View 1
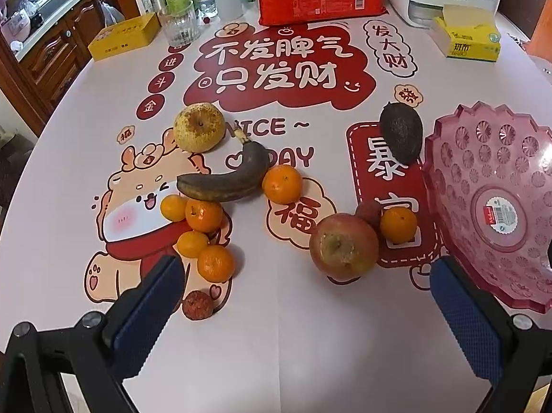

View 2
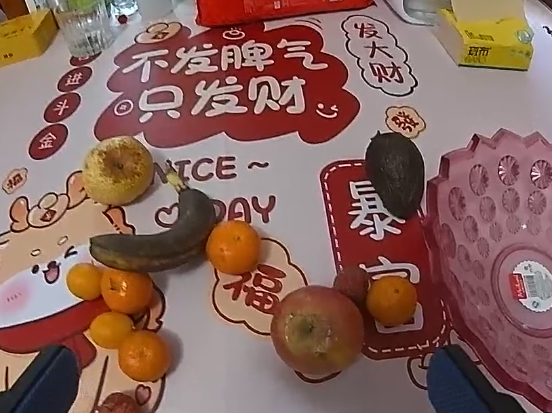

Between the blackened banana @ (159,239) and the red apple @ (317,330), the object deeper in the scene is the blackened banana.
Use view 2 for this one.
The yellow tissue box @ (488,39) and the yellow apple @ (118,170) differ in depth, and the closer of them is the yellow apple.
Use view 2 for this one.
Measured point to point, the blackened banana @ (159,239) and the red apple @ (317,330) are 14.0 centimetres apart.
